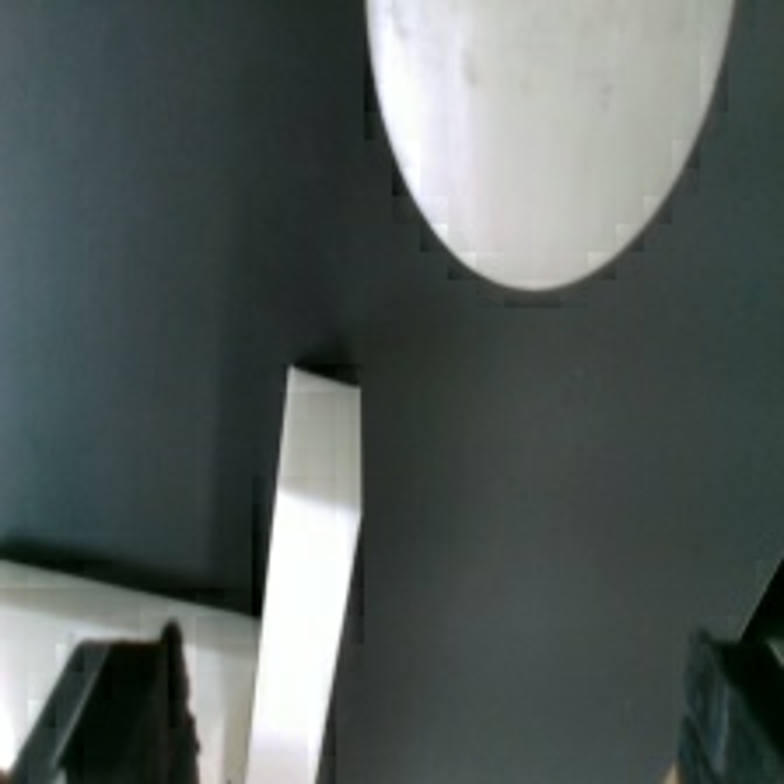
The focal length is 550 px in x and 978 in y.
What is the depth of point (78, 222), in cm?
13.8
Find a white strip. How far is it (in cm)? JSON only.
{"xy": [316, 579], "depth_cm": 14.0}
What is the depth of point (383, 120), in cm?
13.5
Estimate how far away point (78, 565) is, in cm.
17.4
